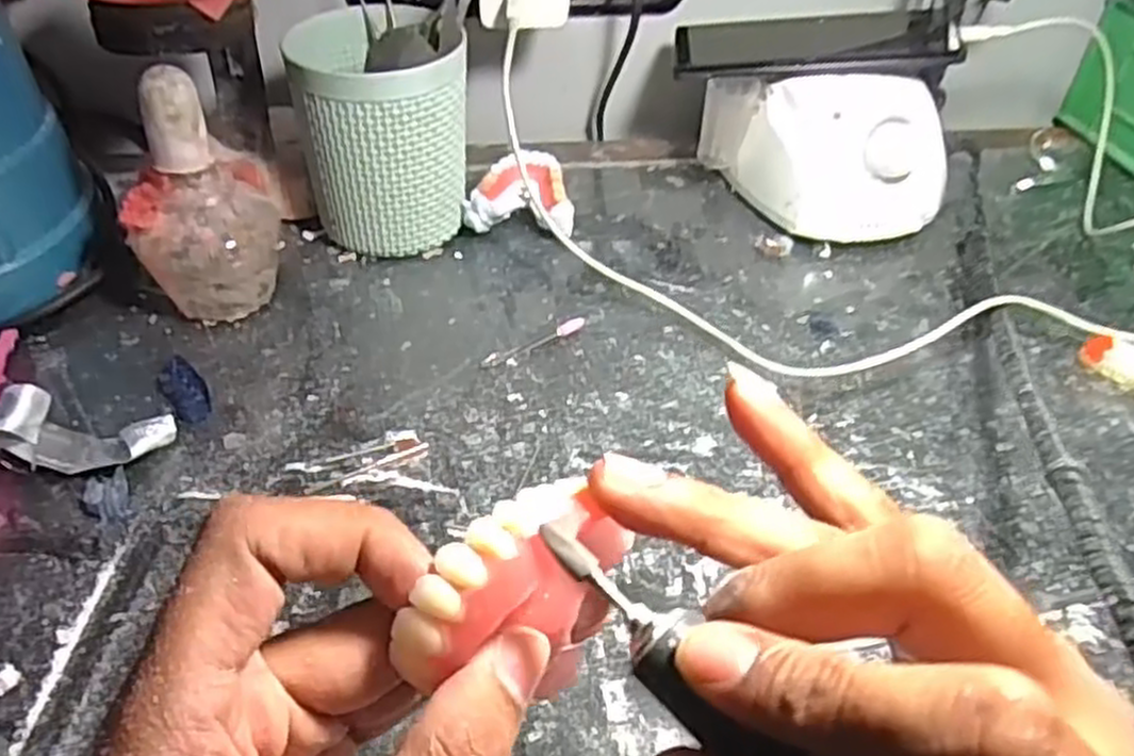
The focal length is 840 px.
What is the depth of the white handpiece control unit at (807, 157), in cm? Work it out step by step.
Edges: (697, 157), (946, 157)
Real size ≈ 14.9 cm
Apparent size = 946 − 697 = 249 px
Distance = focal length × real size / apparent size = 840 × 14.9 / 249 = 50.3 cm
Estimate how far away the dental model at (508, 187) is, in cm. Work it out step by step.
Edges: (462, 207), (574, 207)
Real size ≈ 6.7 cm
Apparent size = 574 − 462 = 112 px
Distance = focal length × real size / apparent size = 840 × 6.7 / 112 = 50.2 cm
